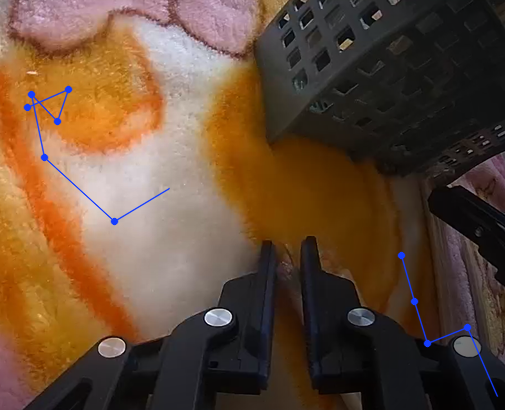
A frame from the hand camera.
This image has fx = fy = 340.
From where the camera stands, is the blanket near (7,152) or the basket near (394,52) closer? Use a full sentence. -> In the depth comparison of the blanket near (7,152) and the basket near (394,52), the closer one is the blanket.
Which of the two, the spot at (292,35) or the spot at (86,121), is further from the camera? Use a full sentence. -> Of the spot at (292,35) and the spot at (86,121), the one sitting further away is the spot at (292,35).
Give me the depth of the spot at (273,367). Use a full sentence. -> Along the camera's viewing axis, the spot at (273,367) is 109 millimeters out.
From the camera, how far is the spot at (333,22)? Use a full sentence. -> The distance between the camera and the spot at (333,22) comes out to 122 millimeters.
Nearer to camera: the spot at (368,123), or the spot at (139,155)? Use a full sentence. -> Looking at the spot at (368,123) and the spot at (139,155), the camera sits closer to the spot at (139,155).
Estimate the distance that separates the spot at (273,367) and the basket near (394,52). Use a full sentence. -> distance from the spot at (273,367) to the basket near (394,52) is roughly 119 millimeters
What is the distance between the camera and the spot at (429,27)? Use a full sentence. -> From the lens, the spot at (429,27) is about 94 millimeters away.
